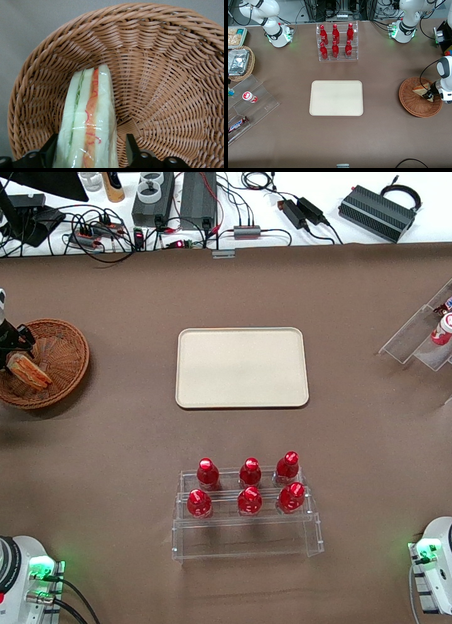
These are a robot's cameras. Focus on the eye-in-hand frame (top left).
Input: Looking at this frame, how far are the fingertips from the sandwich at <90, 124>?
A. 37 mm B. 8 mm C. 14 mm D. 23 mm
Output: A. 37 mm
